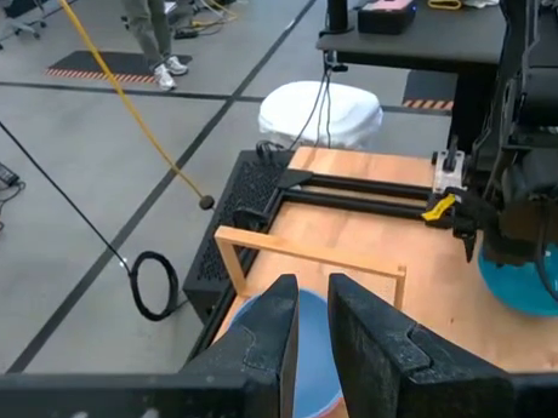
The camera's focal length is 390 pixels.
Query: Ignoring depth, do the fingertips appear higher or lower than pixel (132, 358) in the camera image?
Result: Higher.
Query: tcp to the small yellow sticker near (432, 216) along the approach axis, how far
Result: About 37.8 cm.
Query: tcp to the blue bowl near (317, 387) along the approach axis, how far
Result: About 24.6 cm.
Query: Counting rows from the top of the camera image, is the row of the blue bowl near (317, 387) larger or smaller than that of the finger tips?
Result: Larger.
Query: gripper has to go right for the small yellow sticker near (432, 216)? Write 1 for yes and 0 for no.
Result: 1
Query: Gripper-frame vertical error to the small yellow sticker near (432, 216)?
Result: 10.9 cm down.
